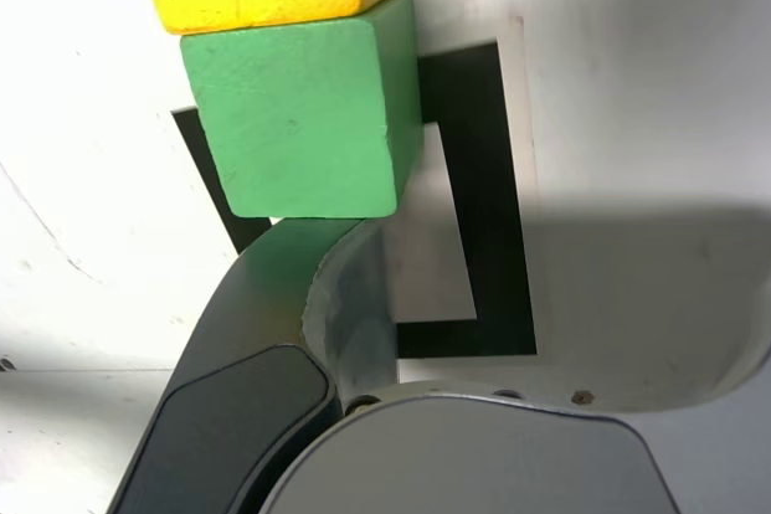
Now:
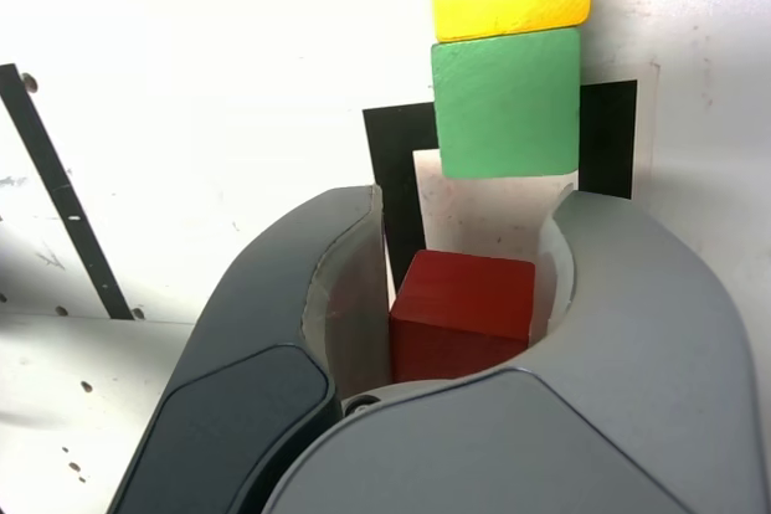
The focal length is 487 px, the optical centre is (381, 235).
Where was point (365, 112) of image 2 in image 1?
[175, 115]
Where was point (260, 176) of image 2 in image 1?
[81, 205]
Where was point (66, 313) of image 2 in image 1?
out of view
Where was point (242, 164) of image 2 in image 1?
[56, 192]
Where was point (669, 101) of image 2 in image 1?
[543, 66]
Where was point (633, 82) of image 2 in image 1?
[493, 45]
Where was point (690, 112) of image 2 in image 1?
[573, 78]
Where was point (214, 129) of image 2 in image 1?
[10, 153]
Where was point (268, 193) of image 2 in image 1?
[97, 223]
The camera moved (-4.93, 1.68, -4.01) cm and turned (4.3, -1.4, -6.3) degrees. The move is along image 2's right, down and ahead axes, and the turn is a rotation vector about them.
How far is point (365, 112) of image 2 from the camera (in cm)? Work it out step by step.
Match in image 1: (175, 115)
Lens distortion: small
Without the rotation = (175, 115) rotated by (-4.3, 1.4, 6.3) degrees = (204, 134)
Parallax in x = 204 - 365 = -161 px
Pixels from centre = 204 - 381 = -177 px
Depth = (focal length * move right - pixels from centre * move ahead) / parallax = (487 * (-4.93) - (-177) * (-4.01)) / (-161) = (-2400.91 - 709.77) / (-161) = -3110.68 / (-161) = 19.3 cm
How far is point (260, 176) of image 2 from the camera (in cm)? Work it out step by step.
Match in image 1: (81, 205)
Lens distortion: small
Without the rotation = (81, 205) rotated by (-4.3, 1.4, 6.3) degrees = (101, 210)
Parallax in x = 101 - 260 = -159 px
Pixels from centre = 101 - 381 = -280 px
Depth = (focal length * move right - pixels from centre * move ahead) / parallax = (487 * (-4.93) - (-280) * (-4.01)) / (-159) = (-2400.91 - 1122.8) / (-159) = -3523.71 / (-159) = 22.2 cm
